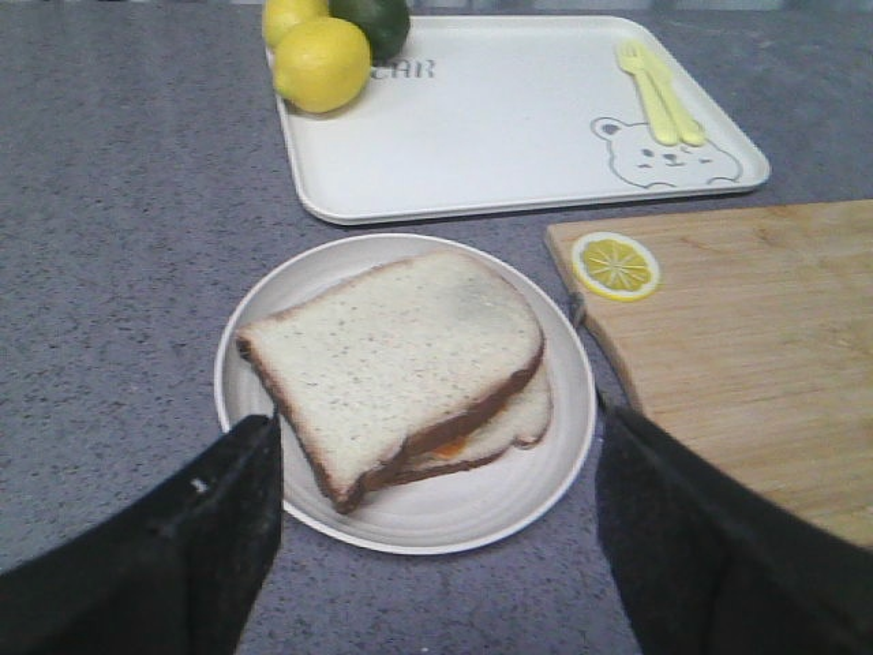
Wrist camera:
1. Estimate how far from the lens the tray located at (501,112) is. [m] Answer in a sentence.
Seen from the camera, the tray located at (501,112) lies at a depth of 0.573 meters.
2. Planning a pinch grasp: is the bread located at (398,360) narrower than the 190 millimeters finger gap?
yes
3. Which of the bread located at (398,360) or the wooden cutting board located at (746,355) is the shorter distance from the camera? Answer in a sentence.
For the bread located at (398,360) versus the wooden cutting board located at (746,355), closer to the camera is the bread.
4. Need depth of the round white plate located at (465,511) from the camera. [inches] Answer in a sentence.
The z-distance from the camera to the round white plate located at (465,511) is 13.0 inches.
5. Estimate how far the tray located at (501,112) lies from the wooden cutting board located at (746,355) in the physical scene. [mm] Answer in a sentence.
The distance separating the wooden cutting board located at (746,355) and the tray located at (501,112) is roughly 287 millimeters.
